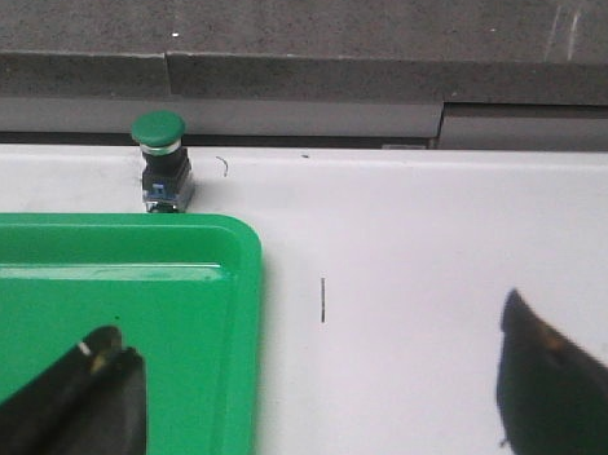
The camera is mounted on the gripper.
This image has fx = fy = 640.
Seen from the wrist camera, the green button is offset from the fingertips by 11 cm to the left.
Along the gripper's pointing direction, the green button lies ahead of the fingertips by 35 cm.
